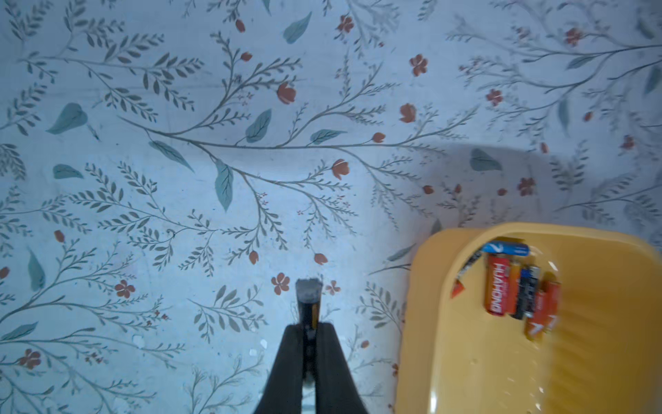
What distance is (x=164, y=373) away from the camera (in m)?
0.20

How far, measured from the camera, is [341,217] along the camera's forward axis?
200 mm

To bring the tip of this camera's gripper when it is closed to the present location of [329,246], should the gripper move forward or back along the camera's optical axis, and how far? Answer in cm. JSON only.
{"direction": "forward", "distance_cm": 10.5}

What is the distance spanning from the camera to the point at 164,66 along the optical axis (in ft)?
0.61

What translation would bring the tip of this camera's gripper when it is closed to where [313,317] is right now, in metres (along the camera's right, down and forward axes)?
(-0.001, -0.006, 0.002)

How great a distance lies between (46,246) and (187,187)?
11.9 cm

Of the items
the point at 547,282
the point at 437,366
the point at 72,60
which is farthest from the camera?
the point at 547,282

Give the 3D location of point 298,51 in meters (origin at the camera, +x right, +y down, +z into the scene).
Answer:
(-0.014, -0.118, 0.191)

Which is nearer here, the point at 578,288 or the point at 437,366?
the point at 437,366

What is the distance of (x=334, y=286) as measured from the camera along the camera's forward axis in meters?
0.20

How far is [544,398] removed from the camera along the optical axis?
209 mm

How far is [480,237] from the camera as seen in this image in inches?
5.44

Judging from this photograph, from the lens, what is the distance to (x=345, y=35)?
0.19m

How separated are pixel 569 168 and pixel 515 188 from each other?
53 mm

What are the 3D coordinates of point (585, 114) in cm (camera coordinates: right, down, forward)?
(24.2, -7.5, 20.7)

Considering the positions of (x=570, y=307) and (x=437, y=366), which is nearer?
(x=437, y=366)

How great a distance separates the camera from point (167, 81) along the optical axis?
186 millimetres

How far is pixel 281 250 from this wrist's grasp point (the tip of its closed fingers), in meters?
0.11

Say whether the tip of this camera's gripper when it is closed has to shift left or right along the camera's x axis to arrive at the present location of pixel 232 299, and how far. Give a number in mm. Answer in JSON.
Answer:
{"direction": "left", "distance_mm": 70}

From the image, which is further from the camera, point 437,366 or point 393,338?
point 393,338

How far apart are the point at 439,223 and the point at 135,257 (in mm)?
258

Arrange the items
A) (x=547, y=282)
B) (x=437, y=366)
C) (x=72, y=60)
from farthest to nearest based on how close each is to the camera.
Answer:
1. (x=547, y=282)
2. (x=72, y=60)
3. (x=437, y=366)

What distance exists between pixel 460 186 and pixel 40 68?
13.88 inches

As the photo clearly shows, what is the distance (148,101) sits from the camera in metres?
0.18

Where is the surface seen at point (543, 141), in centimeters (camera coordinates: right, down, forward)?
(20.3, -5.3, 20.5)

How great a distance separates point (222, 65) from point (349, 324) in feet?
0.76

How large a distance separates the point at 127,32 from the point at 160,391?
0.28 meters
